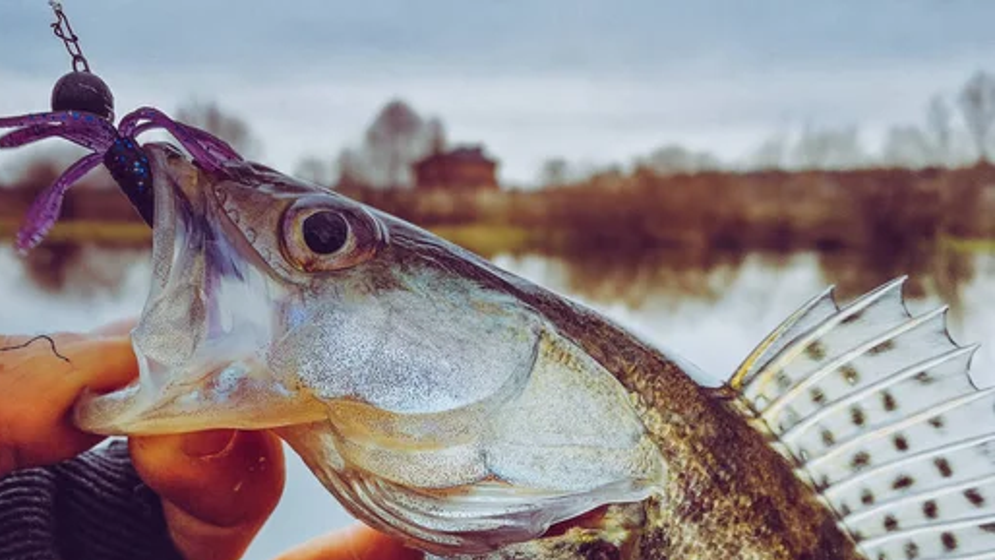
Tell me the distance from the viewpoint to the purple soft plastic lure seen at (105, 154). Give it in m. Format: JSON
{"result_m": 0.273}
